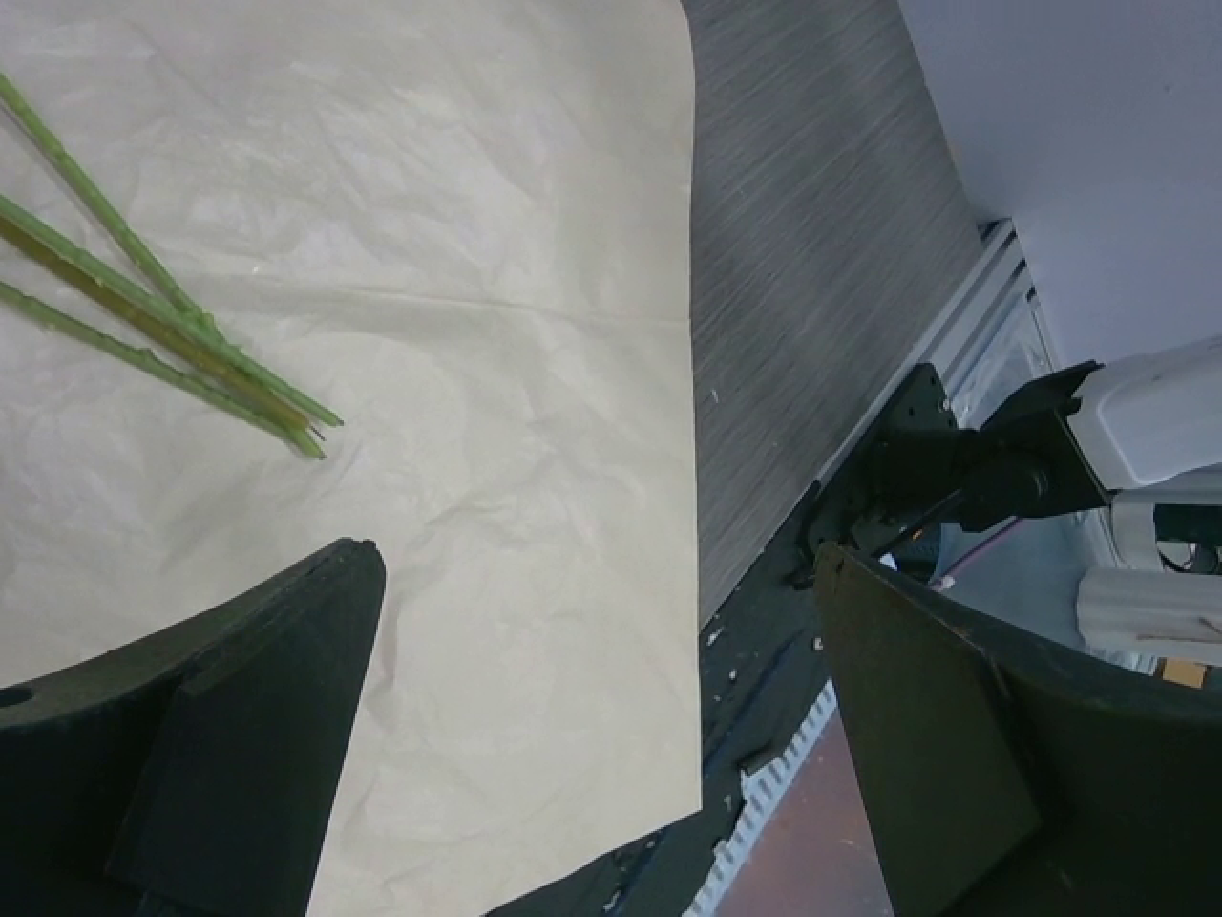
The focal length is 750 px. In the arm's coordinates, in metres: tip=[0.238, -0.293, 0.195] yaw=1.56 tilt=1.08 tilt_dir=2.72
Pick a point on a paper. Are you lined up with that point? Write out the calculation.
Paper: pixel (422, 199)
Spot straight below the gripper: (320, 533)
Gap right in the image: about 0.037 m
Gap up in the image: about 0.141 m
Image right, in the arm's axes = (cos(yaw), sin(yaw)) = (cos(1.56), sin(1.56)) = (0.011, 1.000)
Image up, in the arm's axes = (-sin(yaw), cos(yaw)) = (-1.000, 0.011)
Move = gap right * image right + gap up * image up = 0.037 * (0.011, 1.000) + 0.141 * (-1.000, 0.011) = (-0.141, 0.039) m
New position = tip + move = (0.238, -0.293) + (-0.141, 0.039) = (0.097, -0.254) m
Distance to move = sqrt((-0.141)^2 + 0.039^2) = 0.146 m
Lined up (within 0.02 m)? 0.146 >= 0.02, so no
